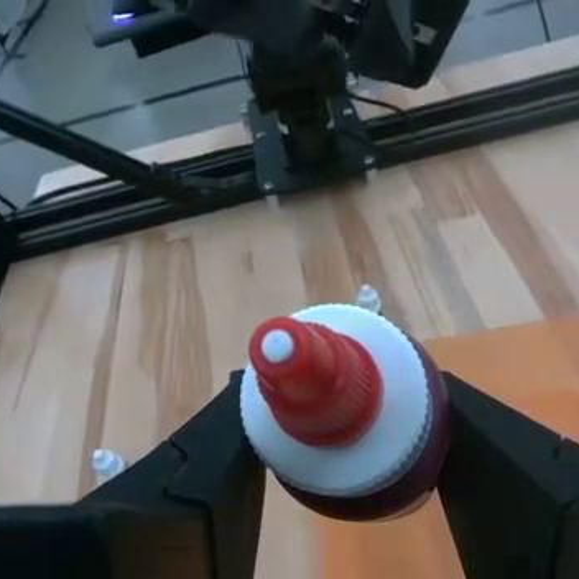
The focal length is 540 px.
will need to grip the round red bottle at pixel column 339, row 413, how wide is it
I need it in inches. Around 1.3 inches, I'd say.
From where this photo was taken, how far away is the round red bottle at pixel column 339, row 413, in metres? It's about 0.077 metres away.
